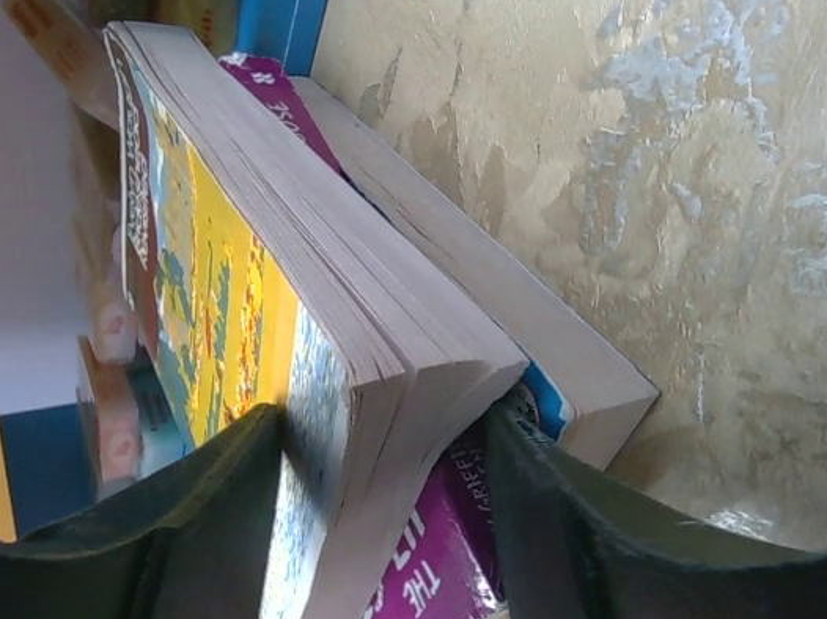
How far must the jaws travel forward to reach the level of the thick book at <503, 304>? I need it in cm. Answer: Around 2.6 centimetres forward.
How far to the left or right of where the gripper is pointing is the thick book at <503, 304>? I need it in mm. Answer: My estimate is 30 millimetres to the right.
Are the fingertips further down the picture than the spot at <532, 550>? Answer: No.
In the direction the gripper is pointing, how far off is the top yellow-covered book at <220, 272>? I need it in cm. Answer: Close to 3.9 centimetres.
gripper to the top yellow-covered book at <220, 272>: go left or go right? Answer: Left.
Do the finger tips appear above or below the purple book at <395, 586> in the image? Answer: The finger tips appear above the purple book at <395, 586> in the image.
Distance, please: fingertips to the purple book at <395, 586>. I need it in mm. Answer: 45 millimetres away.
